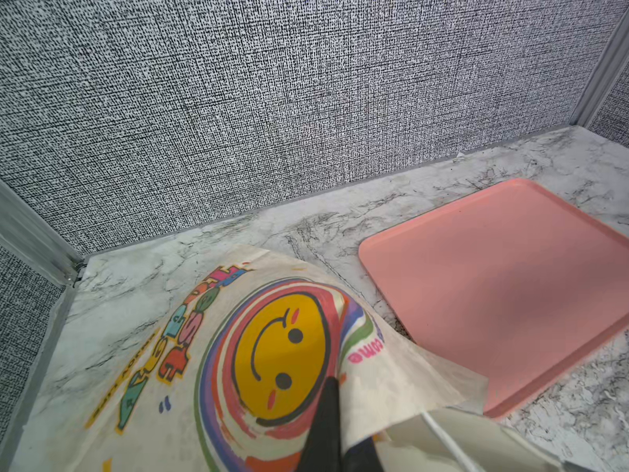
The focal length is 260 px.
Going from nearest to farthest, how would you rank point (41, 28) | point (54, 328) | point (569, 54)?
point (41, 28), point (54, 328), point (569, 54)

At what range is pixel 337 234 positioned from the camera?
0.458 m

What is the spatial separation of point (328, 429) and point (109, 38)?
1.586 feet

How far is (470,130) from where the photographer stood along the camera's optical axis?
58.8 cm

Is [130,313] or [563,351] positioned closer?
[563,351]

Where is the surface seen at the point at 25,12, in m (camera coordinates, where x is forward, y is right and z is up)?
(0.334, -0.322, 0.234)

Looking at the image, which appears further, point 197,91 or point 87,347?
point 197,91

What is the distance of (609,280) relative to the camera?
0.330m

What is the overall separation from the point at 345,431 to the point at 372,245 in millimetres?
372

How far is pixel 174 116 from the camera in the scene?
1.424 ft

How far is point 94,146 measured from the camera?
43.1 cm

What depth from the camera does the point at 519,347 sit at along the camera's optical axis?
292mm

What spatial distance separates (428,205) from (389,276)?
18.1 cm

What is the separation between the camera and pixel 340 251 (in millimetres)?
429

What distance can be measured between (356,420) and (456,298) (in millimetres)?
334

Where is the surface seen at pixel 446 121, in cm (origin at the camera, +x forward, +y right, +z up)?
(56.1, 29.3, 23.4)

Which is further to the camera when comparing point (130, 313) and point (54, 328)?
point (54, 328)

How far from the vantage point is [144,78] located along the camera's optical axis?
15.64 inches

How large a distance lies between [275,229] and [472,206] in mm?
359

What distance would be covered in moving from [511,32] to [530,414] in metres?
0.610

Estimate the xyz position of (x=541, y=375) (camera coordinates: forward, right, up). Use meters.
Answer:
(0.271, 0.256, -0.147)

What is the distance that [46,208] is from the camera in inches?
18.39

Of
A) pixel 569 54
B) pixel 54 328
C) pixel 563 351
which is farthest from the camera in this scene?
pixel 569 54
